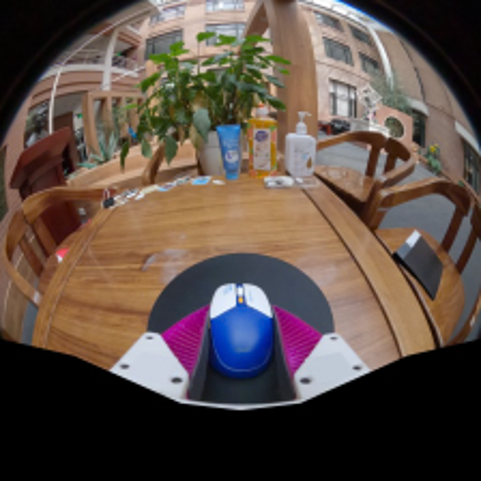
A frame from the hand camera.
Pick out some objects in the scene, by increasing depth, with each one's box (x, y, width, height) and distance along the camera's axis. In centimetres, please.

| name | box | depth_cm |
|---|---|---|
| round black mouse pad | [148, 253, 185, 80] | 22.6 |
| yellow liquid bottle | [247, 105, 30, 73] | 43.2 |
| blue tube | [217, 125, 26, 55] | 45.5 |
| white pump bottle | [286, 112, 30, 64] | 46.1 |
| wooden chair | [316, 131, 101, 90] | 82.4 |
| wooden chair | [142, 142, 60, 45] | 155.5 |
| green potted plant | [77, 107, 50, 63] | 397.1 |

